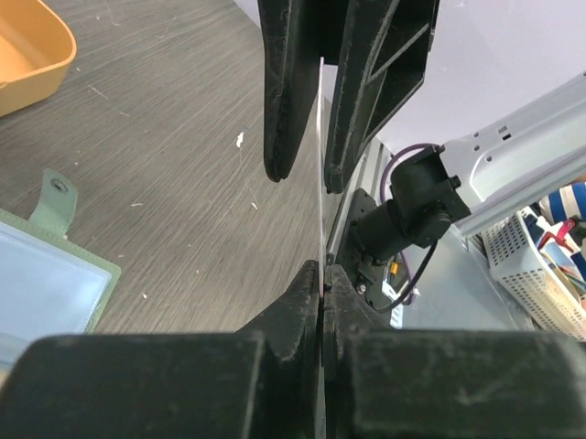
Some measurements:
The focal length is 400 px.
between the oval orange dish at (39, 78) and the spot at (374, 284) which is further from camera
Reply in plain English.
The farther one is the spot at (374, 284).
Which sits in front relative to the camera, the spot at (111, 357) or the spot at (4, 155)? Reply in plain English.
I'd say the spot at (111, 357).
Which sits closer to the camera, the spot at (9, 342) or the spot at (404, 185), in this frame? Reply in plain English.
Pretty sure it's the spot at (9, 342).
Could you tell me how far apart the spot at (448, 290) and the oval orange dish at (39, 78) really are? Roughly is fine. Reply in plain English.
57 centimeters or so.
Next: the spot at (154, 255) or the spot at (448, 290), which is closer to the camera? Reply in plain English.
The spot at (154, 255) is in front.
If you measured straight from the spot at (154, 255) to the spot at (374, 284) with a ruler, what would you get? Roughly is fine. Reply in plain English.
That's roughly 26 centimeters.
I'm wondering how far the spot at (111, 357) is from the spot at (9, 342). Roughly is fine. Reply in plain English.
24 centimeters
